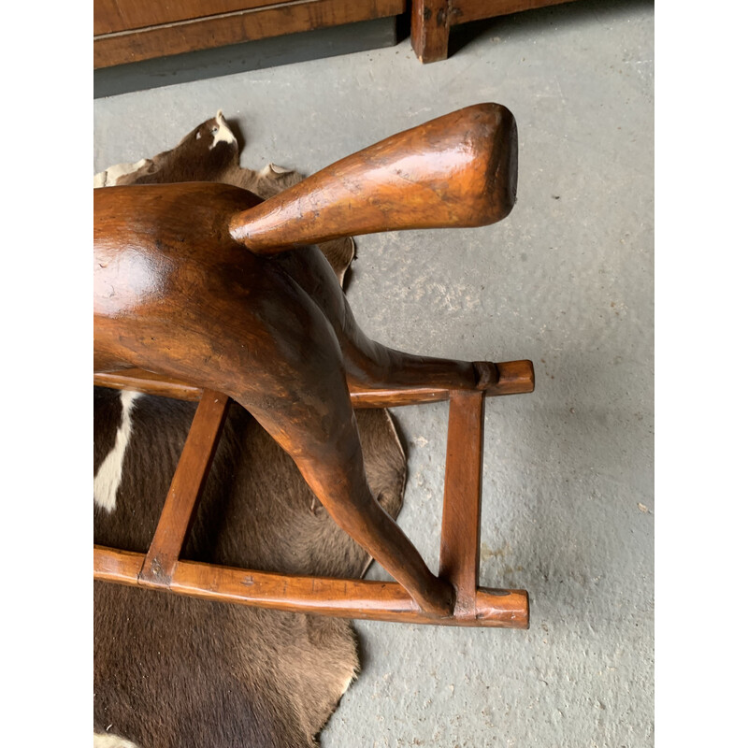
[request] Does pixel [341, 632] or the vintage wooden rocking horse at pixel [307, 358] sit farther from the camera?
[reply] Pixel [341, 632]
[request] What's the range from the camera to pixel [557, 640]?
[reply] 1.61 m
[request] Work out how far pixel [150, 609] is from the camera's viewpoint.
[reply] 1.65 m
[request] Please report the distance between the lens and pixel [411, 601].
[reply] 1.45 m
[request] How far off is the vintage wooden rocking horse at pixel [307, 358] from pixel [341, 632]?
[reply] 0.67 m
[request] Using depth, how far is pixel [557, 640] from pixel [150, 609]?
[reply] 0.66 m
